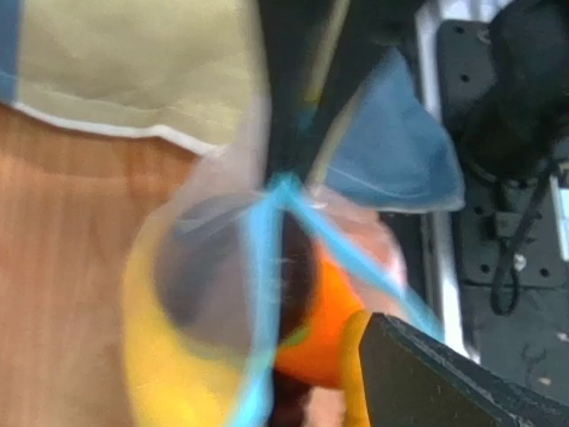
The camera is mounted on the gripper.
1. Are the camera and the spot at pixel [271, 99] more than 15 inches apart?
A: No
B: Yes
A
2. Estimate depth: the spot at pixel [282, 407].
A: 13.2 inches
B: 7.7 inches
A
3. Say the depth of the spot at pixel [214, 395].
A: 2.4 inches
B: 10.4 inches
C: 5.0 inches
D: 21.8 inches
B
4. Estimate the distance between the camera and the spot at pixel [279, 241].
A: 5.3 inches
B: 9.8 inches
B
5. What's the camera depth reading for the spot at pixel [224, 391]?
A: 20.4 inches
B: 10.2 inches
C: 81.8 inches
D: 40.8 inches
B
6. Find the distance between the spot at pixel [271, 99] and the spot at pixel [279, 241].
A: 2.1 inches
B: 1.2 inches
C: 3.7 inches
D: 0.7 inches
A
